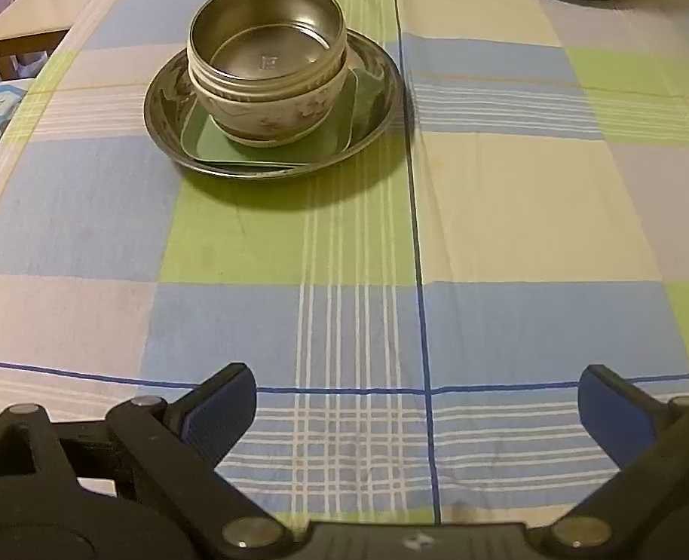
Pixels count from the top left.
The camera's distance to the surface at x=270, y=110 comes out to 36.9 cm.
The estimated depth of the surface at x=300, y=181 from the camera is 41.4 cm.
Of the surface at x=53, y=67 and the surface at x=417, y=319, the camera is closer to the surface at x=417, y=319.
